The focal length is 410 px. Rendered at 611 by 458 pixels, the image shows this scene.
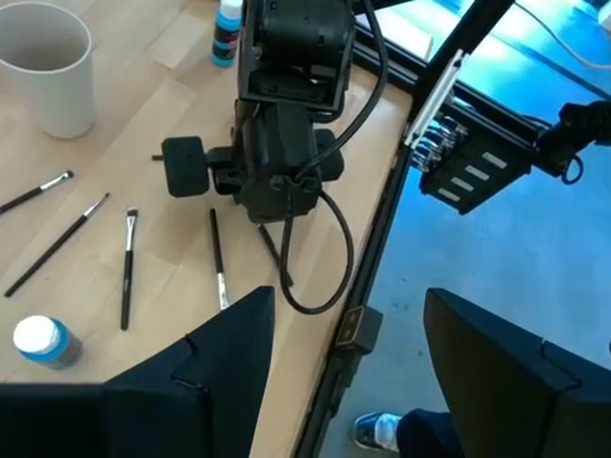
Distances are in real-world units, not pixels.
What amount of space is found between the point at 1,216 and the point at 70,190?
0.07 meters

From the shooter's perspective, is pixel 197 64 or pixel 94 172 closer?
pixel 94 172

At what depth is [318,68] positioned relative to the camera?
1.005 ft

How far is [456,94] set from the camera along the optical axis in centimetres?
71.1

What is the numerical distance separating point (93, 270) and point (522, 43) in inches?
111.65

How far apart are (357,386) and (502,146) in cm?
91.5

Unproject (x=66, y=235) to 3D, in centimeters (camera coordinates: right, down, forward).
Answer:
(-25.0, 0.7, 43.2)

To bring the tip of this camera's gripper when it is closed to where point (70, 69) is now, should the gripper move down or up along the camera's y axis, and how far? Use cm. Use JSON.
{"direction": "up", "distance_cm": 16.6}

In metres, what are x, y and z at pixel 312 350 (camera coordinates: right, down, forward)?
(0.008, 0.138, 0.465)

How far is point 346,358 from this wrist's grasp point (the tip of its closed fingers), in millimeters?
352

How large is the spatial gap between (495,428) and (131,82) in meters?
0.58

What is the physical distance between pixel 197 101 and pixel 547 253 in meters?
1.79

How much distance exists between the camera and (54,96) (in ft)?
1.30

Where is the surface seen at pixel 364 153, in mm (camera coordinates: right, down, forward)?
(87, -112, 609)

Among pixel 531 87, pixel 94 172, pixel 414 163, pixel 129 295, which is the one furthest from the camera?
pixel 531 87

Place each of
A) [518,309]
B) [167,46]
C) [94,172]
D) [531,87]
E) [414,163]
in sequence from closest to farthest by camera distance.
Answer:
[94,172], [167,46], [414,163], [518,309], [531,87]

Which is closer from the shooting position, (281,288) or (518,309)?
(281,288)

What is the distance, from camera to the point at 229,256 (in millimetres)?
480

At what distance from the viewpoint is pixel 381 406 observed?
131.6 centimetres

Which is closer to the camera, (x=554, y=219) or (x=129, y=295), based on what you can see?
(x=129, y=295)

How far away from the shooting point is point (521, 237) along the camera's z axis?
5.951ft

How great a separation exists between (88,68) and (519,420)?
17.98 inches

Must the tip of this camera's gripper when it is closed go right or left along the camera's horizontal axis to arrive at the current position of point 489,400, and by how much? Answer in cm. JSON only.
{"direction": "right", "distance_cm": 2.2}

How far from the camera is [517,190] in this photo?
1.93 metres

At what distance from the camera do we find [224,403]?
66mm

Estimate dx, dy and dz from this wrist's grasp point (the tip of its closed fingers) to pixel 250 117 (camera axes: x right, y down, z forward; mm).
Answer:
(-56, -110, 225)

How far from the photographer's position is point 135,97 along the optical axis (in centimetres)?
52.8
